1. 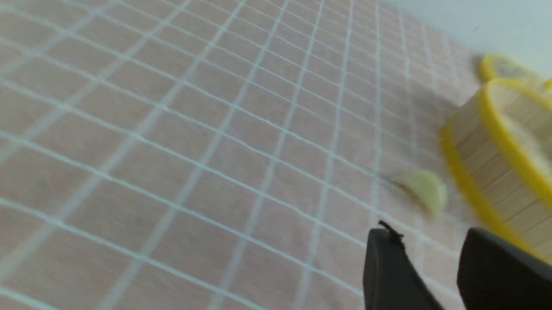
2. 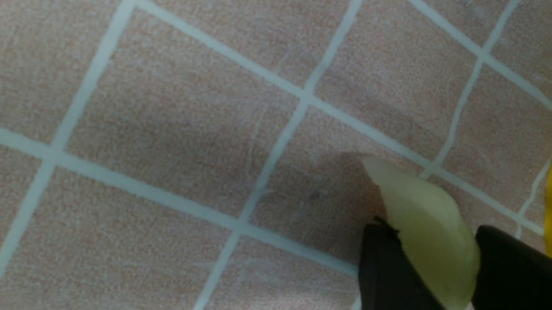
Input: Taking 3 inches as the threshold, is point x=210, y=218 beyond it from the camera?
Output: yes
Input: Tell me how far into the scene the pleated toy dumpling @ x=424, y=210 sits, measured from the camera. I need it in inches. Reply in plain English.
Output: Depth: 4.6 inches.
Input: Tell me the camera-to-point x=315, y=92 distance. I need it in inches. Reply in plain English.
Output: About 4.5 inches from the camera.
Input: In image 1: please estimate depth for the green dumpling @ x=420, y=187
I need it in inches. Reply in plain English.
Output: 15.1 inches, roughly.
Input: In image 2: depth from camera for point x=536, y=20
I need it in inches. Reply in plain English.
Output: Roughly 5.5 inches.
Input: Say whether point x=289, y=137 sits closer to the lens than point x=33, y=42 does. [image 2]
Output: no
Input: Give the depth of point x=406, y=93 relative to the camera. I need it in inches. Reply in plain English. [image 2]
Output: It's roughly 4.9 inches from the lens.
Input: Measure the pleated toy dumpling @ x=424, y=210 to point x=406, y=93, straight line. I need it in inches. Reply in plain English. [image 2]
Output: I'd say 1.5 inches.
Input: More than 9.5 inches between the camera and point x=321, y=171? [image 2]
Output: no
